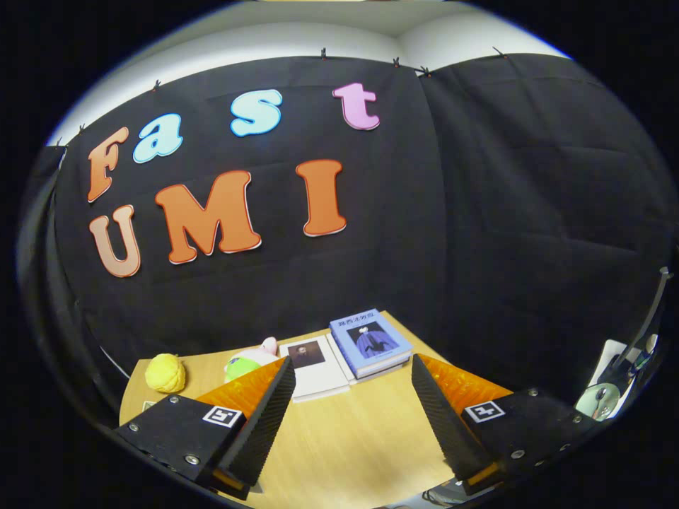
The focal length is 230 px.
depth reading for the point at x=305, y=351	64.6cm
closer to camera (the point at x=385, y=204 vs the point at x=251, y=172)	the point at x=251, y=172
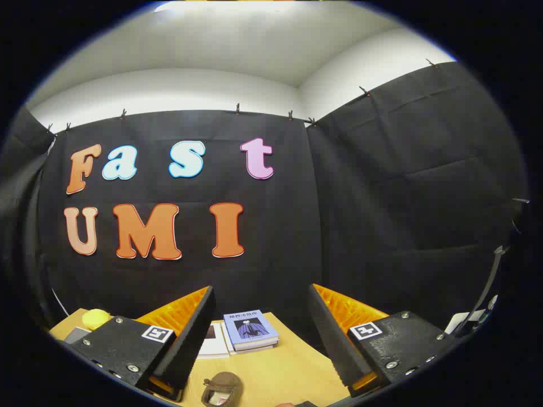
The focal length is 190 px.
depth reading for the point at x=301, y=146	120.0cm
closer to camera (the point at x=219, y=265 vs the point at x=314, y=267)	the point at x=219, y=265
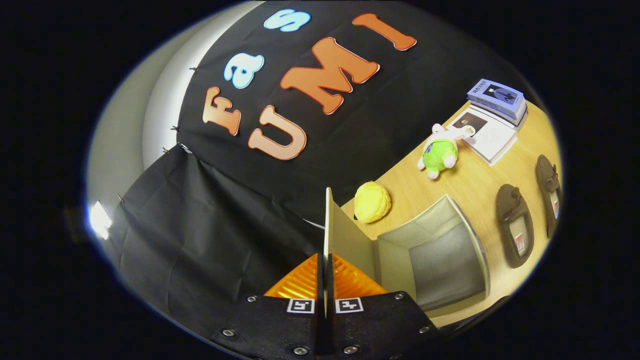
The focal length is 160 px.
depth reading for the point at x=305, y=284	9.2cm
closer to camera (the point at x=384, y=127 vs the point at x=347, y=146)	the point at x=384, y=127
